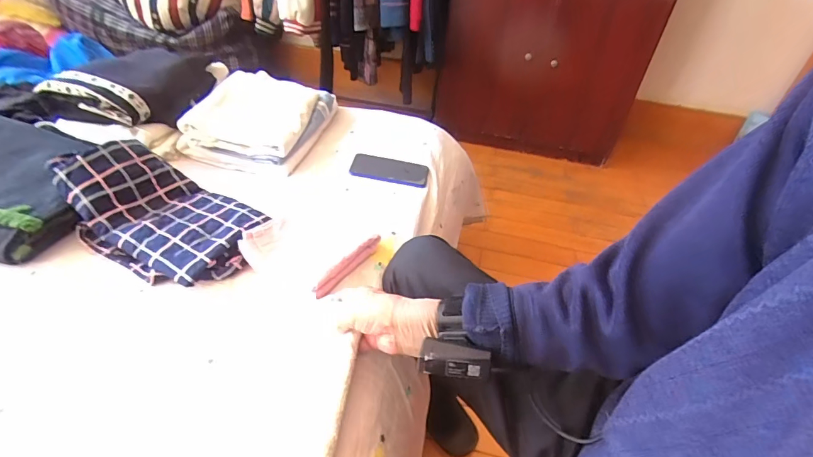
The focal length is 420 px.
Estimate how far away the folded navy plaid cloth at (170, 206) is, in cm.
67.1
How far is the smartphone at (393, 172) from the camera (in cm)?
88.5
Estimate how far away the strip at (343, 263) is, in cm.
63.8
